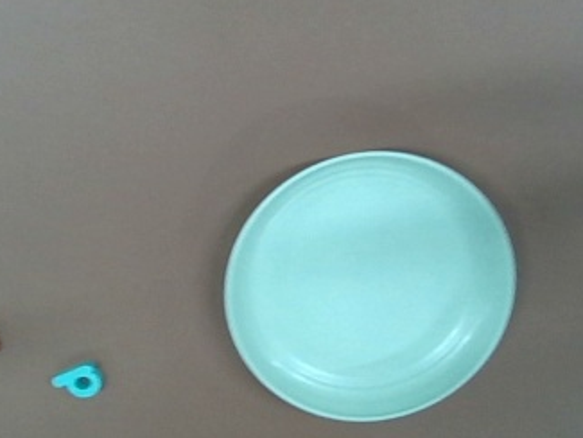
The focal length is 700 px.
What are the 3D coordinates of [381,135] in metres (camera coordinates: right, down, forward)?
(0.060, -0.056, 0.470)

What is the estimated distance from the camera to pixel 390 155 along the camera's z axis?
0.45 m

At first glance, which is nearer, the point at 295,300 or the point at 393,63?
the point at 393,63

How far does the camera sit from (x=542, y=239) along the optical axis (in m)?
0.50

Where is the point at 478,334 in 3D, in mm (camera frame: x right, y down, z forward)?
(133, 83, 499)

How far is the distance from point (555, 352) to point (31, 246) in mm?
391

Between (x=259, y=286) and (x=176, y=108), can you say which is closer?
(x=176, y=108)

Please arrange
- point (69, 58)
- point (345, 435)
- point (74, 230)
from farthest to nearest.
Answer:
point (345, 435) > point (74, 230) > point (69, 58)

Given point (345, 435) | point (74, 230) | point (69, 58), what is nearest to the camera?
point (69, 58)

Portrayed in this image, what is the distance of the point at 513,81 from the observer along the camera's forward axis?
46.5cm

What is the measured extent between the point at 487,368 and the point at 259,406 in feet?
0.57

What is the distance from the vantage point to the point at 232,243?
0.49m

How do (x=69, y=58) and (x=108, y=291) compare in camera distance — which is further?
(x=108, y=291)

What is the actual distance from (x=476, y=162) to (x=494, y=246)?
0.06m

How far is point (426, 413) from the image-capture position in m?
0.53

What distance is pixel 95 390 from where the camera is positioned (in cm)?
50.7

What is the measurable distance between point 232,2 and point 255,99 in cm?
6.3

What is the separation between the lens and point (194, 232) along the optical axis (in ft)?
1.58

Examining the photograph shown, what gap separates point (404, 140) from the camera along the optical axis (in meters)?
0.47

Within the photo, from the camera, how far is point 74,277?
487 millimetres

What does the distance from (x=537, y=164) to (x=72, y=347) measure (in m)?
0.35

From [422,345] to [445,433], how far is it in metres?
0.08

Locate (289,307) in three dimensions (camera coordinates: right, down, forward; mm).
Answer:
(-1, 63, 497)
